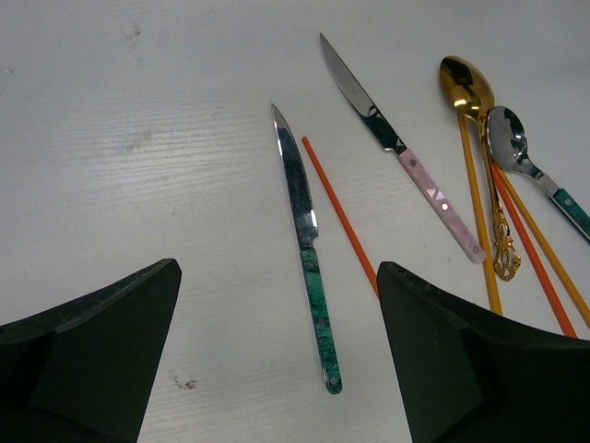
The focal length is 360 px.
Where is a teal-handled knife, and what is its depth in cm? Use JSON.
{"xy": [311, 254], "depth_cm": 28.4}
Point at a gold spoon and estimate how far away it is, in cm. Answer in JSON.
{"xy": [468, 85], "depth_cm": 30.4}
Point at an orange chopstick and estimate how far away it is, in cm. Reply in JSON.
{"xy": [339, 214], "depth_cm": 29.3}
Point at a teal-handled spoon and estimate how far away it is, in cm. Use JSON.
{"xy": [510, 138], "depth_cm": 29.4}
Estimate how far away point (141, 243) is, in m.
0.272
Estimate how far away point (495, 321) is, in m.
0.084
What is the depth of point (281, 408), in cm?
27.9
